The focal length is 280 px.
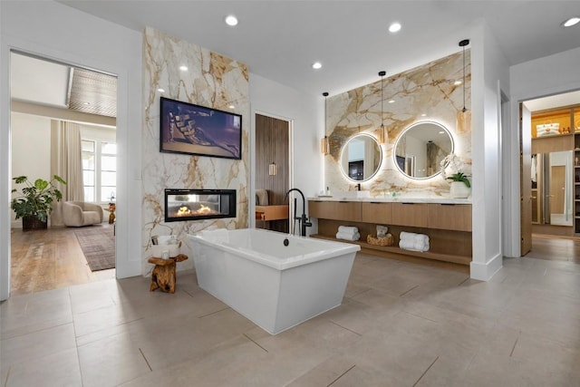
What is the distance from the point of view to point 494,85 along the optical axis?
3510 millimetres

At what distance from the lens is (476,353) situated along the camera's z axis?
1.70 meters

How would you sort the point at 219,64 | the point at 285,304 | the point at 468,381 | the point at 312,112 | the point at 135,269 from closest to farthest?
the point at 468,381
the point at 285,304
the point at 135,269
the point at 219,64
the point at 312,112

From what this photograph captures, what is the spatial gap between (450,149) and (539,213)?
459 cm

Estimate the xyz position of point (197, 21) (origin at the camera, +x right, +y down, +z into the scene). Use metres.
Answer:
(-1.07, -1.99, 3.19)

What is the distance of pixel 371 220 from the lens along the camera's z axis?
435 cm

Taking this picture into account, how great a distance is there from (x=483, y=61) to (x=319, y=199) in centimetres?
310

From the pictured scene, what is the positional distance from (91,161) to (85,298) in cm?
782

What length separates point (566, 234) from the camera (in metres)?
6.21

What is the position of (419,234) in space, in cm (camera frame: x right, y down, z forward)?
(190, 60, 407)

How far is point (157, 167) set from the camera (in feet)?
11.1

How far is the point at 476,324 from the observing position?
2084mm

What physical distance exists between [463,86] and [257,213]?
3.94 m

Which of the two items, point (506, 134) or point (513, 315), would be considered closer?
point (513, 315)

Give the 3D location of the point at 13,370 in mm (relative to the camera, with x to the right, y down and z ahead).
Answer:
(-1546, 987, 1541)

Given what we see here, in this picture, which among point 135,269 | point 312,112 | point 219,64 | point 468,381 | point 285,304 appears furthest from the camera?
point 312,112

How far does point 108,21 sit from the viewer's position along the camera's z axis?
3168 millimetres

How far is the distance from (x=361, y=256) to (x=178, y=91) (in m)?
3.51

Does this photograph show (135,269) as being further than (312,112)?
No

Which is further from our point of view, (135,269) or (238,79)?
(238,79)

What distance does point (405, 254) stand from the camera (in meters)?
4.05

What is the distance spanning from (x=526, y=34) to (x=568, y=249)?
3.71m

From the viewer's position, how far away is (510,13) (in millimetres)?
3010
